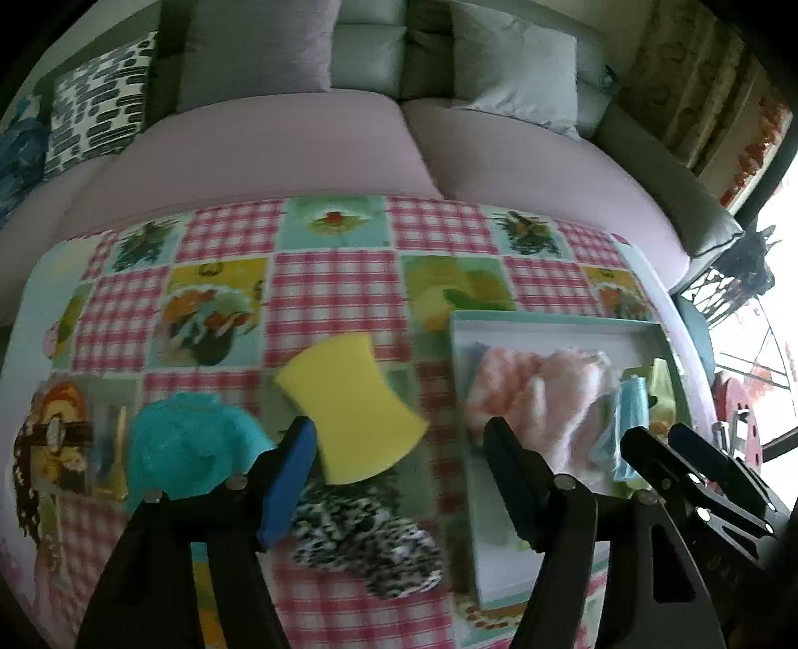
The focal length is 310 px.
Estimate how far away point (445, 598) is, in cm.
16.6
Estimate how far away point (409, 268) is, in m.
0.298
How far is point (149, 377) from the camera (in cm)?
20.4
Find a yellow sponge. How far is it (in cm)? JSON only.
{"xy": [367, 429], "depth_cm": 19.5}
